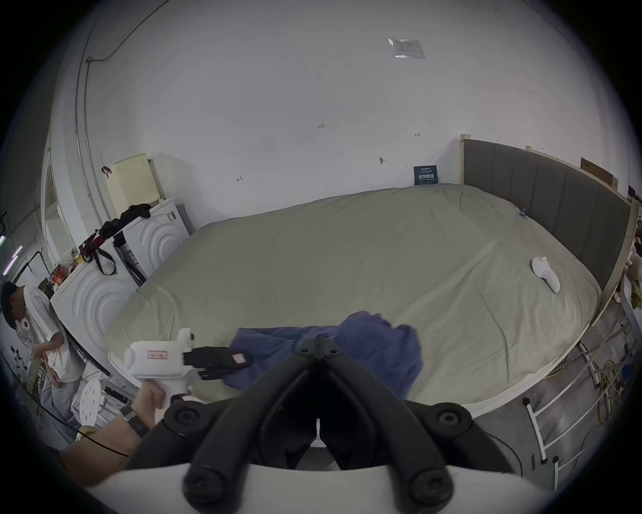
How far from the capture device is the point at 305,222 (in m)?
0.904

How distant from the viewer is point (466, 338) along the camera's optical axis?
28.0 cm

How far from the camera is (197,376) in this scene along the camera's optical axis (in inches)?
9.94

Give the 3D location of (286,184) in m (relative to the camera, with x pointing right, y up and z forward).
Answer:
(-0.235, 0.496, 1.221)

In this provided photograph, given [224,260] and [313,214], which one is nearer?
[224,260]

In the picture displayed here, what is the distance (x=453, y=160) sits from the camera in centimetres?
101.0

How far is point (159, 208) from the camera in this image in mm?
1031

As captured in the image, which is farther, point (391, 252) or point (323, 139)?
point (323, 139)

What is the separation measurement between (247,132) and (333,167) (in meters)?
0.632

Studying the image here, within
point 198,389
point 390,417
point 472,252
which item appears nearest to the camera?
point 390,417

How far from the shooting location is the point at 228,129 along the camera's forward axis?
1008 millimetres

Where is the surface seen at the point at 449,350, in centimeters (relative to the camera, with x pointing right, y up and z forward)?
(24.0, -17.4, 27.6)

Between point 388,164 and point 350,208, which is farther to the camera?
point 388,164

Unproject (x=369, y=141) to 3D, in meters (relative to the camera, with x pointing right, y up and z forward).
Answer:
(0.307, 0.729, 1.029)

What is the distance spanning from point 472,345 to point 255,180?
1.402 meters

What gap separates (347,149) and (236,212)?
0.930 metres

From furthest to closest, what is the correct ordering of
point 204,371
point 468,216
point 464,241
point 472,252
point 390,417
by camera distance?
point 468,216 → point 464,241 → point 472,252 → point 204,371 → point 390,417

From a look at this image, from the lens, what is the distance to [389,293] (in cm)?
43.0

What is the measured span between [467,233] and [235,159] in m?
1.401

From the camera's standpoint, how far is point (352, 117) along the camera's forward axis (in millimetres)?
953

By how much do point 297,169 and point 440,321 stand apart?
1167 millimetres

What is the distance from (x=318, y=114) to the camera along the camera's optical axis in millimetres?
955

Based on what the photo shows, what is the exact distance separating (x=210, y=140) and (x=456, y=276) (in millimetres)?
1582
